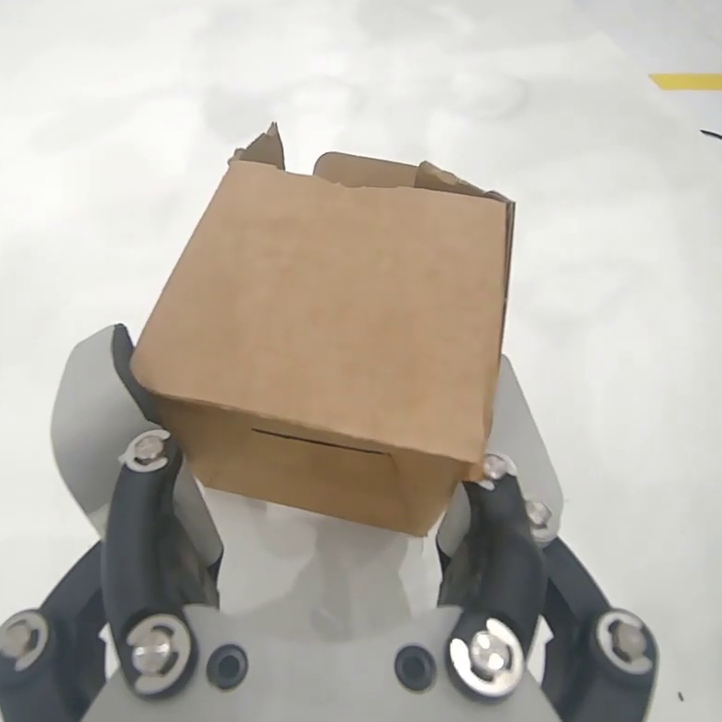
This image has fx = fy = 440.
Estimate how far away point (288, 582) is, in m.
0.144
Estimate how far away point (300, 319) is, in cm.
10.2
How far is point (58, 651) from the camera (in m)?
0.068
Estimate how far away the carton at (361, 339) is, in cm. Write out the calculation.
True size ≈ 8.1 cm
Opposite edges: (164, 288), (497, 375)
Apparent size = sqrt((497 - 164)^2 + (375 - 288)^2) = 344 px
Depth = focal length * true size / apparent size = 440 * 8.1 / 344 = 10.4 cm
